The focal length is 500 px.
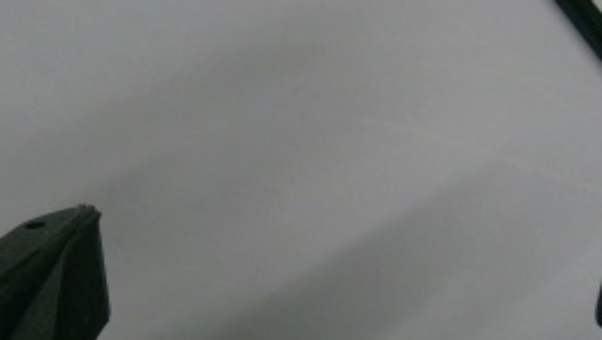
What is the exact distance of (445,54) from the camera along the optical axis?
0.163 metres

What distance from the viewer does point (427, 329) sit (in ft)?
0.452

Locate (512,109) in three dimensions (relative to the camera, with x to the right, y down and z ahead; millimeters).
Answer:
(67, -19, 161)

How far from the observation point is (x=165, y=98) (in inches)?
5.79

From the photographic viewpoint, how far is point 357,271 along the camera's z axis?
0.459ft

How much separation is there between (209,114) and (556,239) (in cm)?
11.0

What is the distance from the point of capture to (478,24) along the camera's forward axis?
16.8 cm

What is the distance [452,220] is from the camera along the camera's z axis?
148mm

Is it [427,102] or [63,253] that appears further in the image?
[427,102]

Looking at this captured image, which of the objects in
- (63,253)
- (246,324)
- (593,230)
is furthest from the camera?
(593,230)

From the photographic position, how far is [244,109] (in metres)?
0.149

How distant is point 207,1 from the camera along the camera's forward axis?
0.158m

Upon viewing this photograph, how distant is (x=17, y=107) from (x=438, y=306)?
0.429ft

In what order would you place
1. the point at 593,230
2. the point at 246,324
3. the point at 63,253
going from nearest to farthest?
the point at 63,253
the point at 246,324
the point at 593,230

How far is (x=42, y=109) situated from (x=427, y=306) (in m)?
0.121

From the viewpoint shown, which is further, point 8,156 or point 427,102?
point 427,102

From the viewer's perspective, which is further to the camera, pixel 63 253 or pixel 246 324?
pixel 246 324

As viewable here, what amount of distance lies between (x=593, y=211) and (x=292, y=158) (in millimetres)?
95

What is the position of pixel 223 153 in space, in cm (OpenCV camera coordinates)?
(-2.2, -0.4, 14.5)

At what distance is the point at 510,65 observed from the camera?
0.166 m

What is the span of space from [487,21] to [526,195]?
0.059 m

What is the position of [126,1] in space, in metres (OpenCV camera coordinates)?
(-0.053, -0.051, 0.154)

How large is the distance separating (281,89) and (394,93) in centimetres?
3.5
